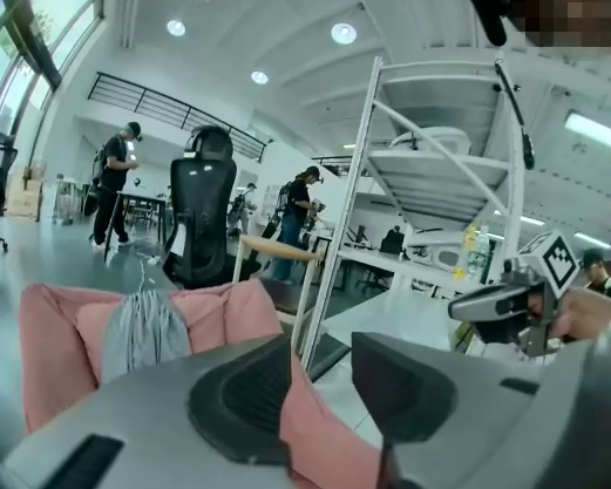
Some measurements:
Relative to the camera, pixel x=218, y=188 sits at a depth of 784mm.
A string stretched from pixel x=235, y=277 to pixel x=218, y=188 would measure 431mm.
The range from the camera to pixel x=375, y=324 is 881mm.
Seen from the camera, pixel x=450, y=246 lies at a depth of 833mm.
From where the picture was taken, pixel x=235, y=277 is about 807mm away.
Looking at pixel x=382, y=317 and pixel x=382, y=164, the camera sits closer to pixel x=382, y=164.
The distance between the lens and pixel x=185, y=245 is 839mm.
